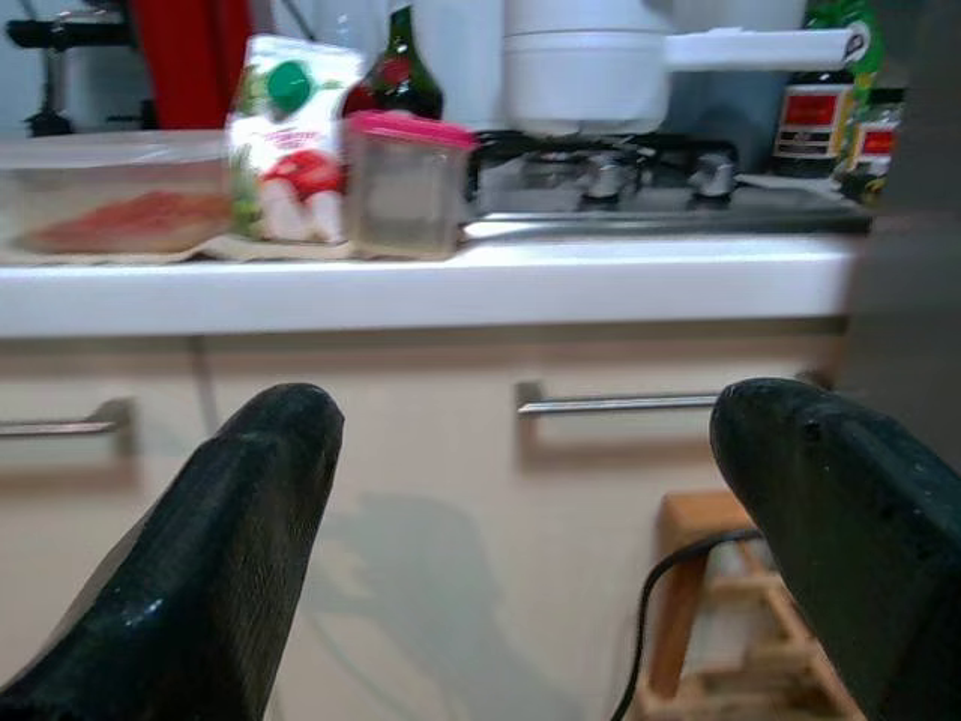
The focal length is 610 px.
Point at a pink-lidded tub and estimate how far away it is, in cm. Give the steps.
Pixel: (401, 182)
Edges: (408, 114), (408, 259)
Size in pixels = 259 - 114 = 145 px
Actual size ~ 7.3 cm
Distance from the camera = focal length * actual size / size in pixels = 610 * 7.3 / 145 = 30.7 cm
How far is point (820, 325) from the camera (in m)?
0.354
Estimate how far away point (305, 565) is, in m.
0.089
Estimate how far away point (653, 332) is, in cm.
35.3
